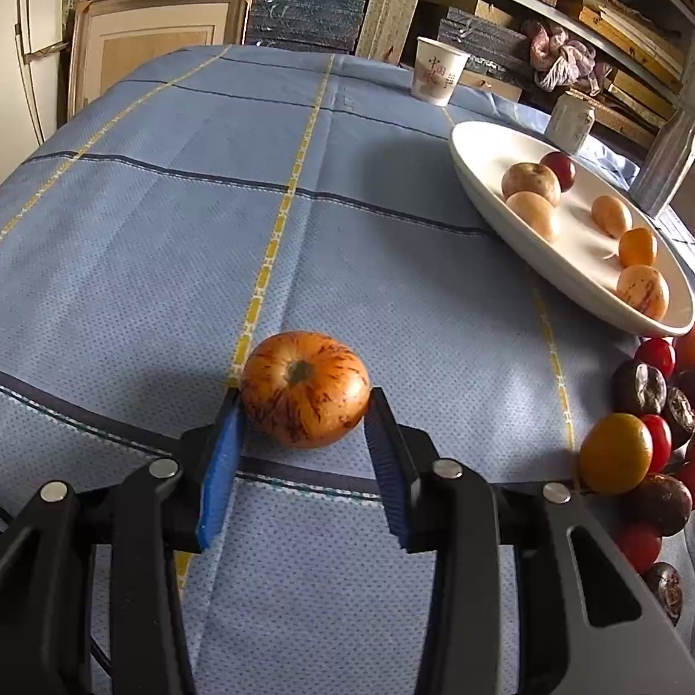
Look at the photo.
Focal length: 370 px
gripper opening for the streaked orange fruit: 0.039 meters
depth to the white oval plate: 0.188 meters
